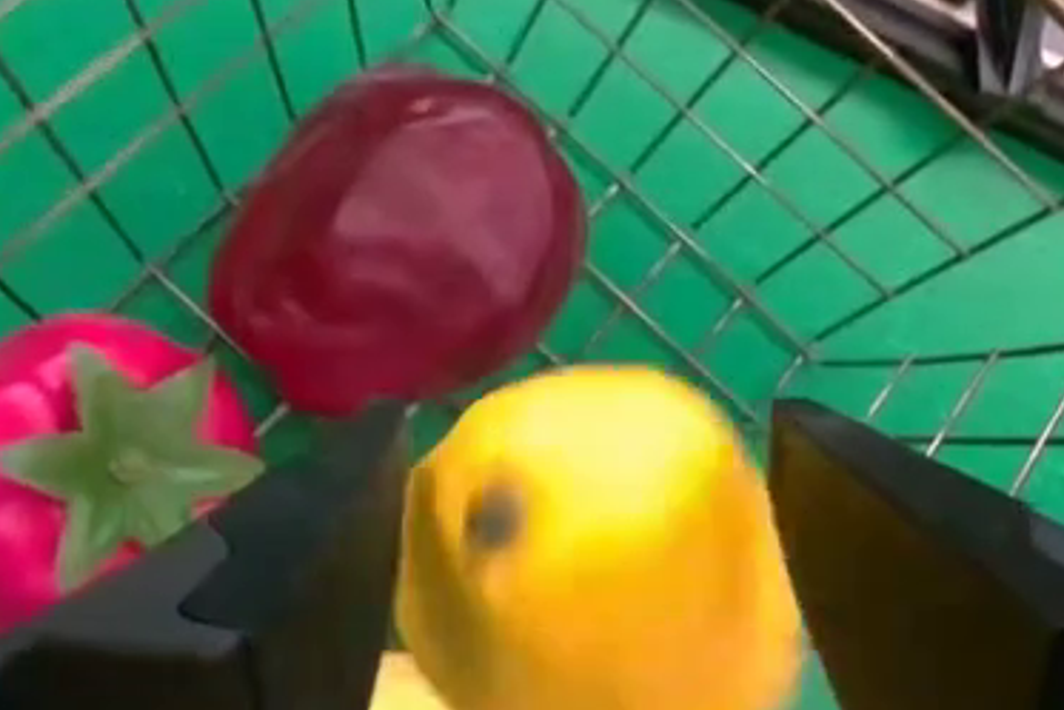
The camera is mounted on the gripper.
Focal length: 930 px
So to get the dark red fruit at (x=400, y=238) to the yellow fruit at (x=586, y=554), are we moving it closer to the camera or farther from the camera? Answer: Closer
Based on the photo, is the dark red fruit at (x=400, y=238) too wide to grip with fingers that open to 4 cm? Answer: Yes
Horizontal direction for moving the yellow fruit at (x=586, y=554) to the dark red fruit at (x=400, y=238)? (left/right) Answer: Left
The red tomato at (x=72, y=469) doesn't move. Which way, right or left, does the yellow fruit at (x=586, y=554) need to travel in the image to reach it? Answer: Left
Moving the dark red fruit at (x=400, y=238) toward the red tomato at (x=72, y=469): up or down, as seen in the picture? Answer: Down
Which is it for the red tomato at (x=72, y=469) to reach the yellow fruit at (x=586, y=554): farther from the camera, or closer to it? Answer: Closer
